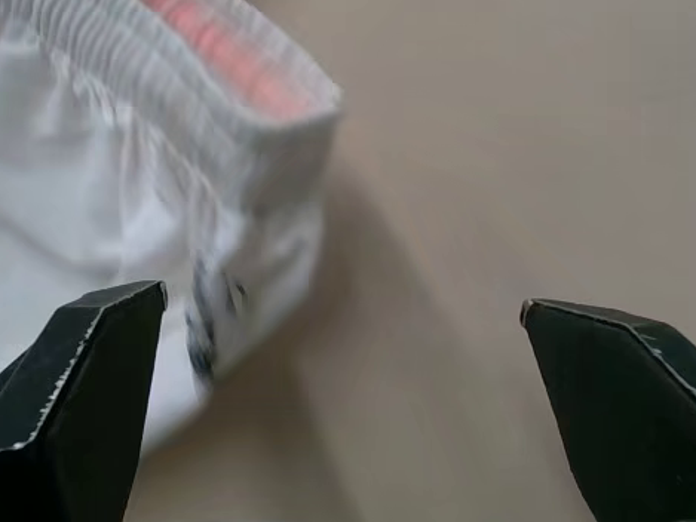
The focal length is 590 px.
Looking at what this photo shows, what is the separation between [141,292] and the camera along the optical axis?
0.285 feet

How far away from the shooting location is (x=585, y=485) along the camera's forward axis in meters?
0.086

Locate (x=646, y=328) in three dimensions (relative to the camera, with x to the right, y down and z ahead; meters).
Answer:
(0.038, 0.009, 0.077)

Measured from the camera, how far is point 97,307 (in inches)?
2.92

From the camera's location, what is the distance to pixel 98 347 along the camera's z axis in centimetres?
6.7

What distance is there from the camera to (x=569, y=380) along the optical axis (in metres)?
0.091

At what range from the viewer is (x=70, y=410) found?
0.059m

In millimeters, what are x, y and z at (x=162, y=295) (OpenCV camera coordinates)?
(-31, 6, 95)

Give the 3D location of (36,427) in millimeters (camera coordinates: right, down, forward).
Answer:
(-31, 16, 55)

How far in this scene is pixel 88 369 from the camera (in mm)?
64

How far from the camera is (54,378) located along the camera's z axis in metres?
0.061

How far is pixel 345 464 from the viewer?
0.506ft
